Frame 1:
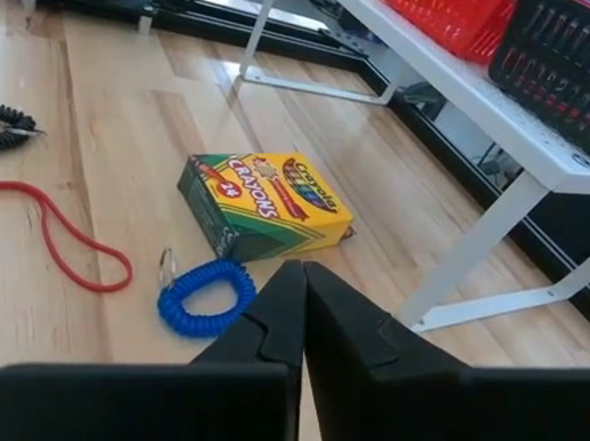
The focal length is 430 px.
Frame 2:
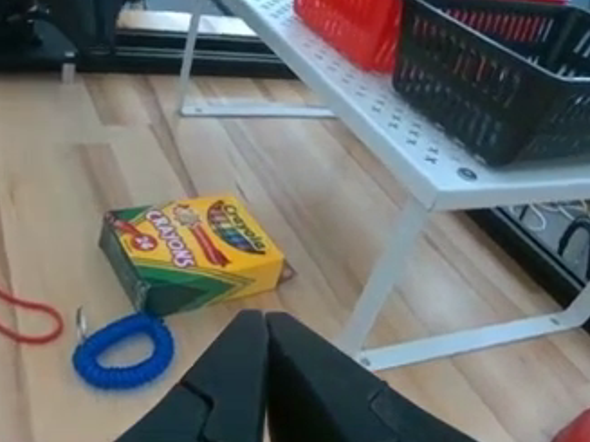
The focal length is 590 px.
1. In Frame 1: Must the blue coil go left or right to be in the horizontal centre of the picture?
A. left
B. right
B.
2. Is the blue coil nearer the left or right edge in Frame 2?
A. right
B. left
B.
